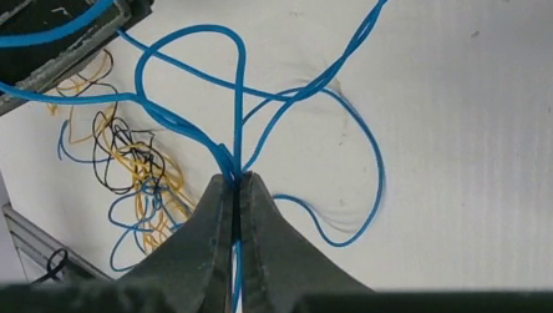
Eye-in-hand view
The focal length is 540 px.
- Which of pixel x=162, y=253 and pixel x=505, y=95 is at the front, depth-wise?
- pixel x=162, y=253
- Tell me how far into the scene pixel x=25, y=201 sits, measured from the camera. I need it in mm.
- 697 mm
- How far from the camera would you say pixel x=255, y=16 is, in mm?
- 271 mm
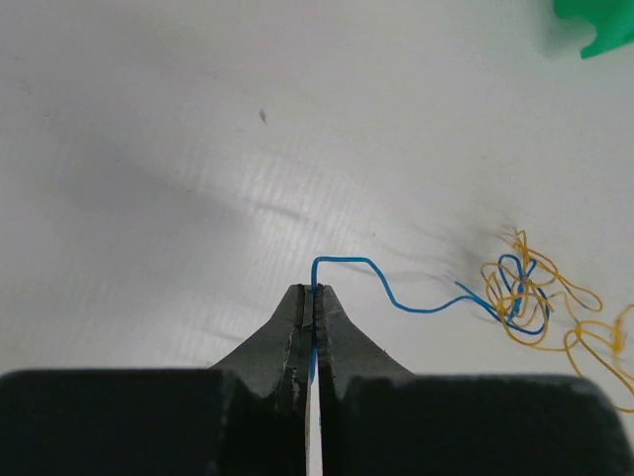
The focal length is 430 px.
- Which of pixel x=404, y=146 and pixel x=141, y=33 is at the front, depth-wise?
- pixel x=141, y=33
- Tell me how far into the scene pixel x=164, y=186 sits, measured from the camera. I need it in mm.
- 217 mm
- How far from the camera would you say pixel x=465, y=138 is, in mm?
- 261 mm
